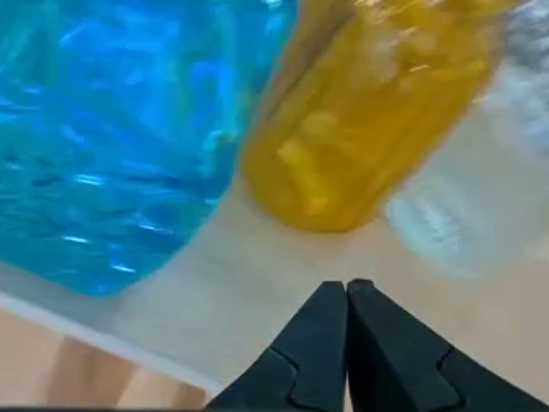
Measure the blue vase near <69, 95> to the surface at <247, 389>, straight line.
~6.5 centimeters
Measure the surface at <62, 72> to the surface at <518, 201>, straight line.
~16.0 centimeters
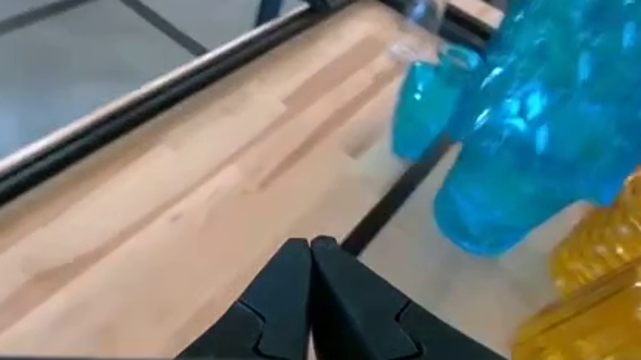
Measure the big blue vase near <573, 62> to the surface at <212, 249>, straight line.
~32.4 centimeters
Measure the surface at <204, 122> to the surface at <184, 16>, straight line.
~177.7 centimeters
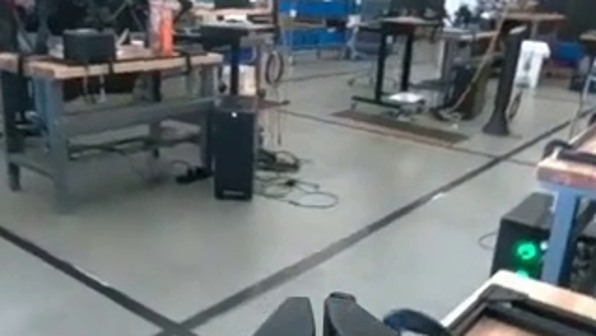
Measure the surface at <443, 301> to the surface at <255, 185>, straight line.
~180.8 centimeters
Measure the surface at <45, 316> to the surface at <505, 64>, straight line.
~476.1 centimeters
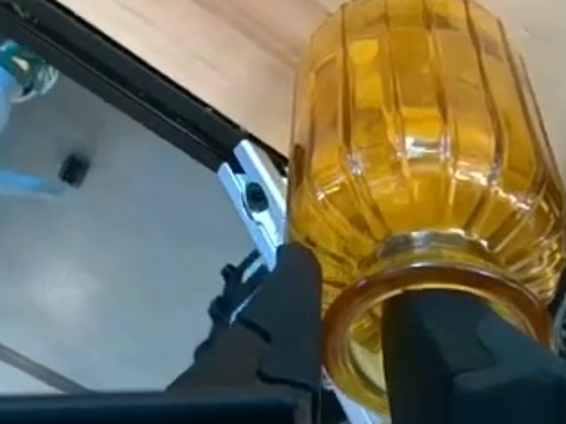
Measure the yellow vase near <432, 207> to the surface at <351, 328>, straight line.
~2.5 centimeters
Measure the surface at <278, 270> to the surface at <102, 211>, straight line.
~116.9 centimeters
